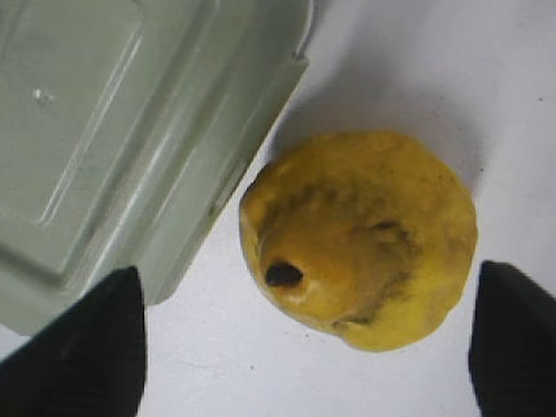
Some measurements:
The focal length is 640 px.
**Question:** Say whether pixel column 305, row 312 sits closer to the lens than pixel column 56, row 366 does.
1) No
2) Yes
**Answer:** 1

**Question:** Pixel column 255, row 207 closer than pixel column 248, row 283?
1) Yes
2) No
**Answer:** 1

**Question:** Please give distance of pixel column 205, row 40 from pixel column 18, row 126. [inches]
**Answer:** 2 inches

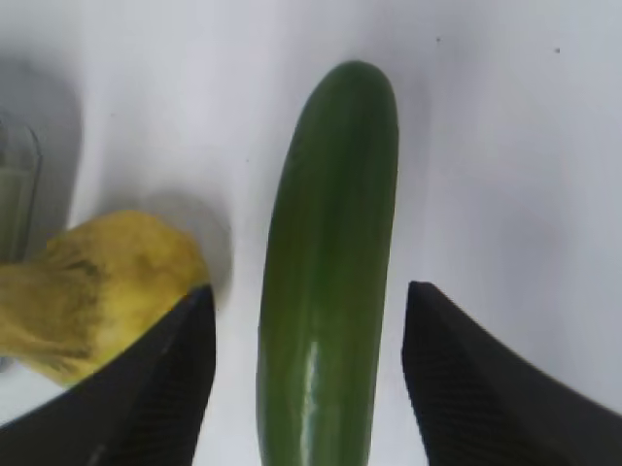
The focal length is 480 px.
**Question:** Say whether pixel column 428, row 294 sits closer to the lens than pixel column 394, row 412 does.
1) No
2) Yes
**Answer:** 2

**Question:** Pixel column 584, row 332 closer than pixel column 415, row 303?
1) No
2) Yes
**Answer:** 1

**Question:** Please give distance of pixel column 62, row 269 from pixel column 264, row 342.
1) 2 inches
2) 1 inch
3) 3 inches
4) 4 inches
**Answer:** 3

